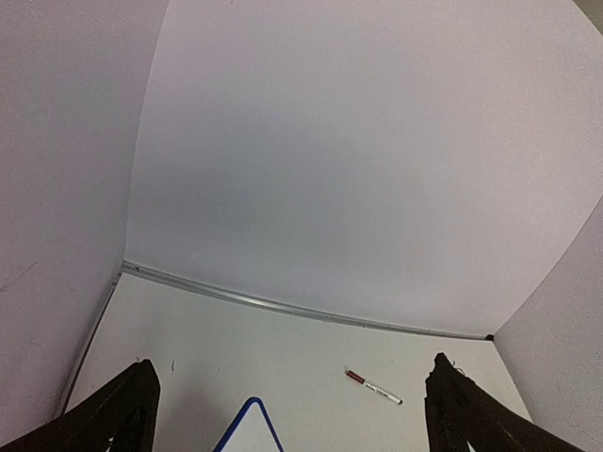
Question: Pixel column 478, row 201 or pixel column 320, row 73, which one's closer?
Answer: Pixel column 320, row 73 is the nearer one.

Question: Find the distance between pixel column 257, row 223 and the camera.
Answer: 637 millimetres or so.

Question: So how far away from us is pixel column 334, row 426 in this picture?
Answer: 502 millimetres or so.

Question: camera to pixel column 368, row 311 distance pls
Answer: Somewhere near 789 millimetres.

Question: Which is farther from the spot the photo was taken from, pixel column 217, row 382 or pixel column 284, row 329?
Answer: Pixel column 284, row 329 is further away.

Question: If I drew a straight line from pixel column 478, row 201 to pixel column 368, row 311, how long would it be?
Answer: roughly 384 millimetres

